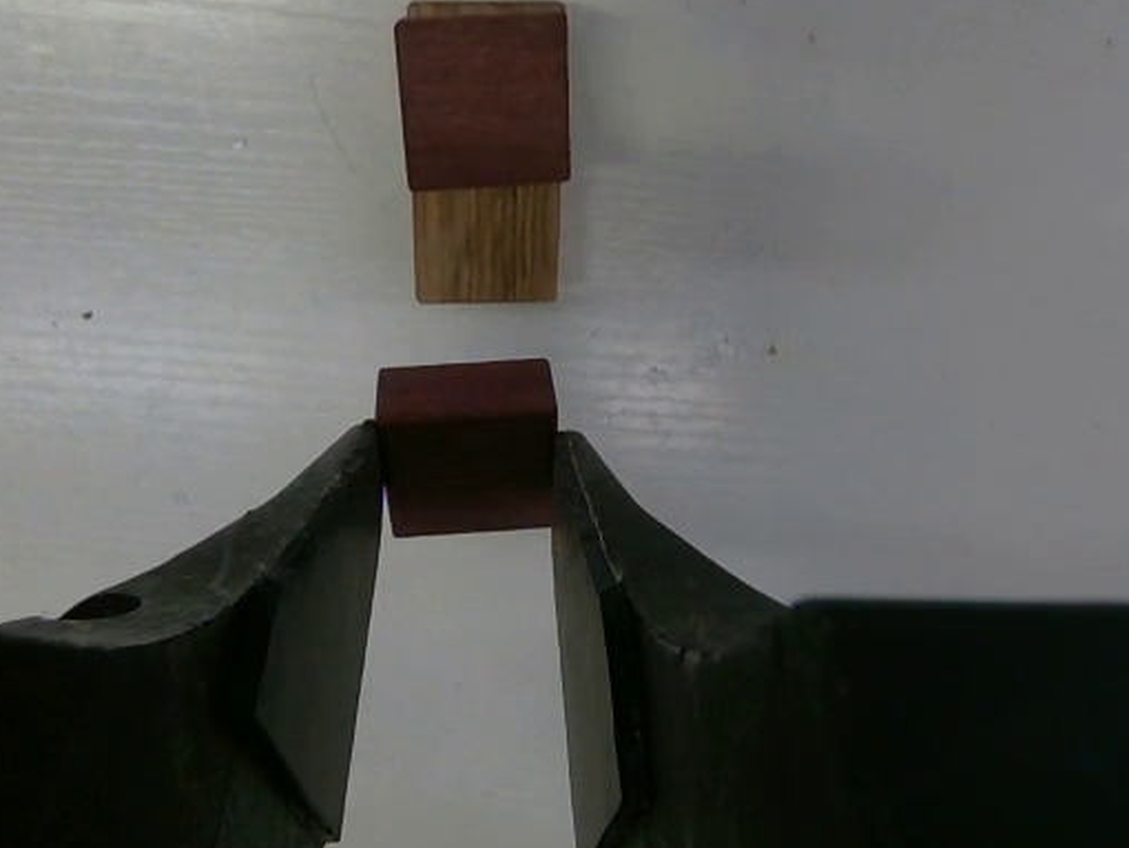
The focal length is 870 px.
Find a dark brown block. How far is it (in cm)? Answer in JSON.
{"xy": [468, 428], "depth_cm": 14.0}
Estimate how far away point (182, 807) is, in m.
0.063
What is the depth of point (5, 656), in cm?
4.2
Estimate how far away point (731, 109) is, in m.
0.184
